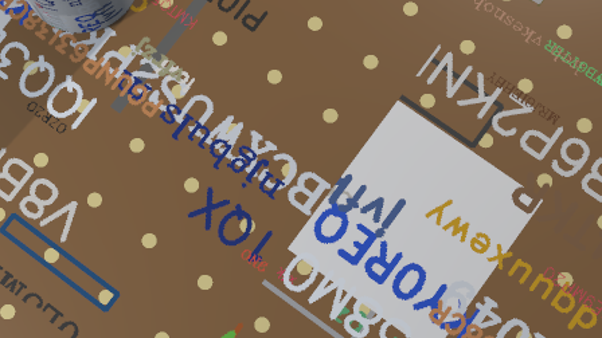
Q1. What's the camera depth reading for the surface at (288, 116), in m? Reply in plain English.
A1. The surface at (288, 116) sits about 0.555 m away.

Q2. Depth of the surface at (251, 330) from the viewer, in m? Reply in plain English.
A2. Its depth is about 0.531 m.

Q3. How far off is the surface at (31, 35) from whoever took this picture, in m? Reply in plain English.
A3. 0.564 m from the camera.

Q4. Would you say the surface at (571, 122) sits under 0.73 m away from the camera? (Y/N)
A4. Y

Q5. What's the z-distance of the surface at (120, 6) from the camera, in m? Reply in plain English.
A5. Depth: 0.550 m.

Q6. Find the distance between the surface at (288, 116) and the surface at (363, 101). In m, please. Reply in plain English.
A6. approx 0.042 m

